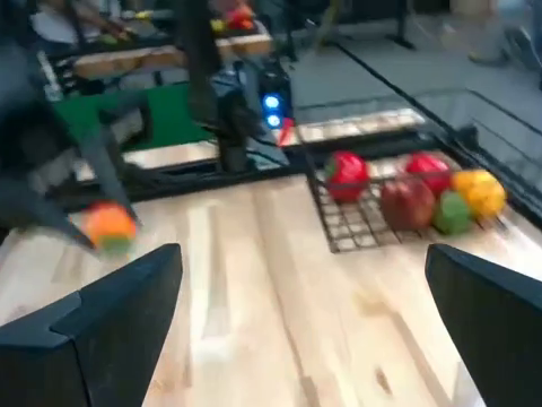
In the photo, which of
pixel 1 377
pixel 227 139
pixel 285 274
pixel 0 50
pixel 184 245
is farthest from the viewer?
pixel 227 139

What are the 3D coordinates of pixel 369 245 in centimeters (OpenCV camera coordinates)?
(12.7, 5.4, 47.0)

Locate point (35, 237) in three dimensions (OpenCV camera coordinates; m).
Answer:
(-0.352, 0.051, 0.552)

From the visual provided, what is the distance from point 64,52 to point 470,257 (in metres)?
1.79

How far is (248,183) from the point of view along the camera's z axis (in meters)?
0.62

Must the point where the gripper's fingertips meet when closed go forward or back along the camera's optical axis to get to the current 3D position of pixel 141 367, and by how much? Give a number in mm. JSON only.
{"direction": "back", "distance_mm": 27}

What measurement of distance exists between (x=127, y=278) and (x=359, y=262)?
0.40 metres

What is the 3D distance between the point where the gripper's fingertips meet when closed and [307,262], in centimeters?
35.6

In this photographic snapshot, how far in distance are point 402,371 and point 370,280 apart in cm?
11.1

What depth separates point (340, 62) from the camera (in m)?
3.69

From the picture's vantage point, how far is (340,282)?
0.43 meters

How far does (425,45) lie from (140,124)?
4.43 meters

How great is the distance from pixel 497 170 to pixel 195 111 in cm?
45.5

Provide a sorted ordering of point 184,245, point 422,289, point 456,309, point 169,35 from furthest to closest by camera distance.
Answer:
point 169,35, point 184,245, point 422,289, point 456,309

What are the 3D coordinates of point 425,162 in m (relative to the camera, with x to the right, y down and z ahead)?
(0.211, -0.056, 0.496)

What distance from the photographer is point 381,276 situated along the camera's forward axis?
1.414ft

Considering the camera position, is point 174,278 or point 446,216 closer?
point 174,278

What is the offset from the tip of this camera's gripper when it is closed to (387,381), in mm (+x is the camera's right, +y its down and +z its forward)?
(93, 144, 221)

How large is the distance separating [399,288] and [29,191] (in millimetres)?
369

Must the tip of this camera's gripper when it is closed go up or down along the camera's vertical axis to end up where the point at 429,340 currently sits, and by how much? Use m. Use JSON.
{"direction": "down", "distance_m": 0.118}

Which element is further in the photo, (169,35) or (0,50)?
(169,35)

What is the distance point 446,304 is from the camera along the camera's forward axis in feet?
0.33

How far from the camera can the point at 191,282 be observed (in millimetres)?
453

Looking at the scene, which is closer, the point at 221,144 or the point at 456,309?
the point at 456,309

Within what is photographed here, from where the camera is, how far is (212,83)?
0.51m

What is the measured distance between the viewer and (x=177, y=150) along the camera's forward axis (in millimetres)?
751

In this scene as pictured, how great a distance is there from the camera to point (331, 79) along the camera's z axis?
10.858ft
